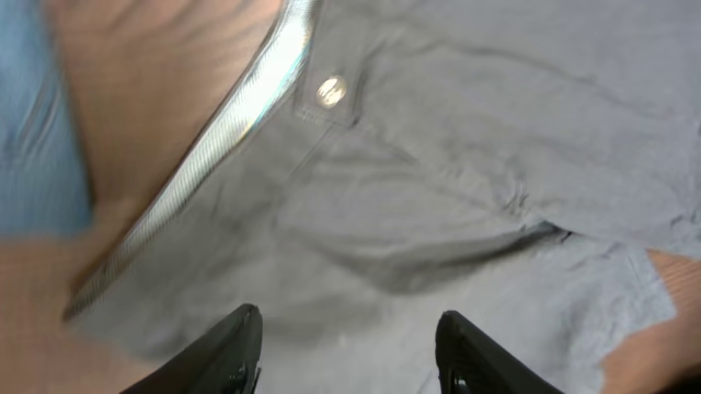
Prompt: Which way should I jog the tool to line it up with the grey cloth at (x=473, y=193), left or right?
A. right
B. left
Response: A

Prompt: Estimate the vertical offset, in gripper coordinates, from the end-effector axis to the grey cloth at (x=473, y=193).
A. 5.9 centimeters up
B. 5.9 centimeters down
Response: B

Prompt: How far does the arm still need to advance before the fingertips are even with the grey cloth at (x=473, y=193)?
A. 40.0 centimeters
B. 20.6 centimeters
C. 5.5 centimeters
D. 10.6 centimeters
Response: B

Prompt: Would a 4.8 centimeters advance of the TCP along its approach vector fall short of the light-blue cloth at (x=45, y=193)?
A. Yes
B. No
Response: A

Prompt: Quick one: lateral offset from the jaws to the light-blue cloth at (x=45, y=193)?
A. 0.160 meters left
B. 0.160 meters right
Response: A

